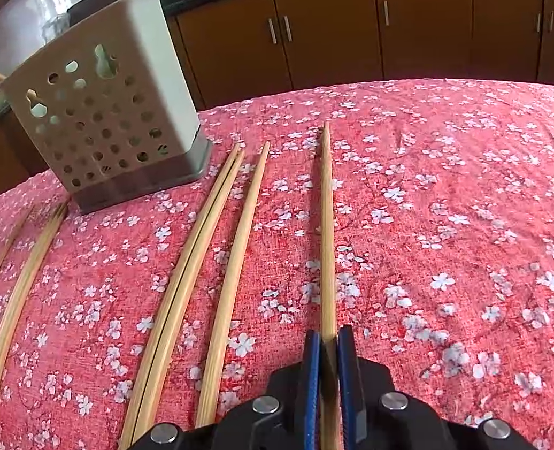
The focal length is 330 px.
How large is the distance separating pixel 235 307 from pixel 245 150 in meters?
0.143

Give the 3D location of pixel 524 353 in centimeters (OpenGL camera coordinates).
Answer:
(9.8, -5.1, -9.8)

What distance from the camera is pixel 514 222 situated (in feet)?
0.479

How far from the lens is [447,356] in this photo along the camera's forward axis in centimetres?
10.9

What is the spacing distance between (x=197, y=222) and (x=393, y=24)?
1296 millimetres

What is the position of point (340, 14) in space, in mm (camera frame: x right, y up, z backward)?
(210, 823, -1080)

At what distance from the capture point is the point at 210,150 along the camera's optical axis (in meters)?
0.271

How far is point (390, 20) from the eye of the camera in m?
1.076

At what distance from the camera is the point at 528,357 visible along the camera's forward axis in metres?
0.096

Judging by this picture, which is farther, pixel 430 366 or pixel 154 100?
pixel 154 100

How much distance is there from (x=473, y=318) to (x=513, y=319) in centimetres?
1.9

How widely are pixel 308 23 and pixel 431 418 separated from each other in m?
1.341

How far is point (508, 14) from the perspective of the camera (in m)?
0.947

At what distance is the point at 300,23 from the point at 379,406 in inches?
52.56

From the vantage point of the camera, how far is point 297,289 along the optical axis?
0.152 meters

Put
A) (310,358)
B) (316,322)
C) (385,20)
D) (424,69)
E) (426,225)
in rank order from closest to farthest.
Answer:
(310,358)
(316,322)
(426,225)
(385,20)
(424,69)

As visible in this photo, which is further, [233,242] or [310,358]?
[233,242]

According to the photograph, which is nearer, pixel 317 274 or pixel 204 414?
pixel 204 414

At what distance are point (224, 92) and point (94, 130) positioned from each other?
3.989 ft

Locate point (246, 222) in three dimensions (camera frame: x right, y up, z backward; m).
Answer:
(-0.018, 0.002, -0.190)

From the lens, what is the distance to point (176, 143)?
22.5 centimetres

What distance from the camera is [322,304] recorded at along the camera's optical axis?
13.8 cm

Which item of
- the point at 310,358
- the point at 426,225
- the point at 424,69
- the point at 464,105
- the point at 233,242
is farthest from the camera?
the point at 424,69
